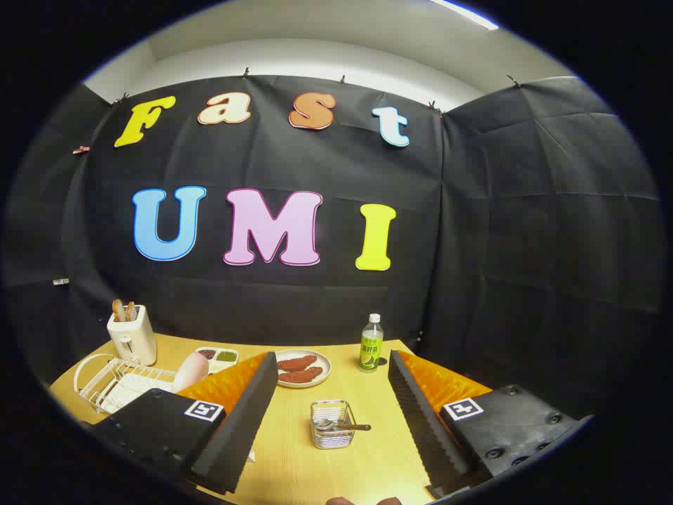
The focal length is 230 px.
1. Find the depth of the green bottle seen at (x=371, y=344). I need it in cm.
roughly 56.0cm
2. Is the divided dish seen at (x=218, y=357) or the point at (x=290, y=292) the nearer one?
the divided dish seen at (x=218, y=357)
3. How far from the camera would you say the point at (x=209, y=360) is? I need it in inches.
roughly 21.2in
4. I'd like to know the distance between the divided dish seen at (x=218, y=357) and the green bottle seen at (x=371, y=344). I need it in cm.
roughly 46.5cm
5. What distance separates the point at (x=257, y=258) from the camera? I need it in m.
roughly 0.762m
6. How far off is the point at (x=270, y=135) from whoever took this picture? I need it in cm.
roughly 75.4cm
